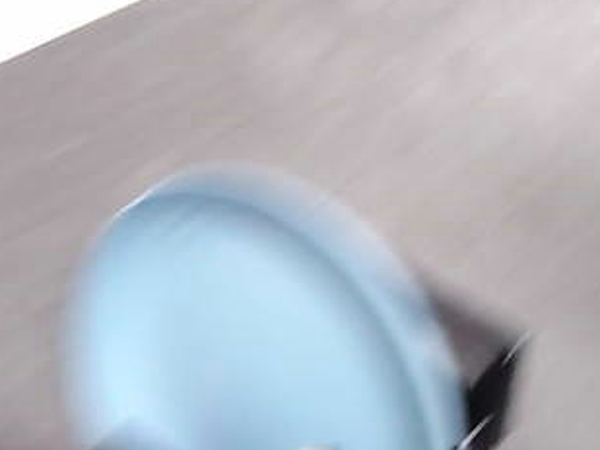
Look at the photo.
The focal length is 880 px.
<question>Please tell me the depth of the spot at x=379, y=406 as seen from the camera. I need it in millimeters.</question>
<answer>About 340 mm.</answer>
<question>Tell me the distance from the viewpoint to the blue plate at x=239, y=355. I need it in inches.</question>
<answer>About 15.3 in.</answer>
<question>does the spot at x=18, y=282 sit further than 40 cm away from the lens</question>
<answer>Yes.</answer>
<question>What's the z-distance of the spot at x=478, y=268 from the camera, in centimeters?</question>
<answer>About 54.7 cm.</answer>
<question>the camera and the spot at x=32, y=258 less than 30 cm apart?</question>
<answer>No.</answer>
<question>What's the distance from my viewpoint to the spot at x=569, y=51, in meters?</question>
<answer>About 0.717 m.</answer>
